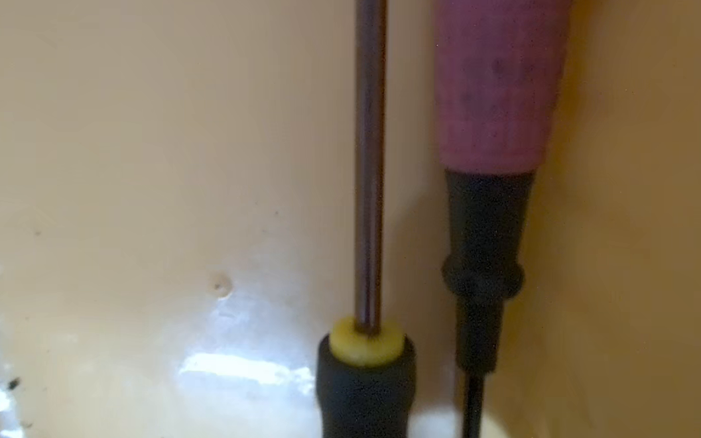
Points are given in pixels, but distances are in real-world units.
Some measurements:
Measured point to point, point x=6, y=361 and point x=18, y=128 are 6 cm apart.
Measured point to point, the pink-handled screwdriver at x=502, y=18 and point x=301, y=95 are 4 cm apart.
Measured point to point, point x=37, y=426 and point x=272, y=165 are 10 cm apart.
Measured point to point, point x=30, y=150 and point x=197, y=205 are 4 cm apart.
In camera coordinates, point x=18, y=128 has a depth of 10 cm.
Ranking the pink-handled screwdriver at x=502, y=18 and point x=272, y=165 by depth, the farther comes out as point x=272, y=165.
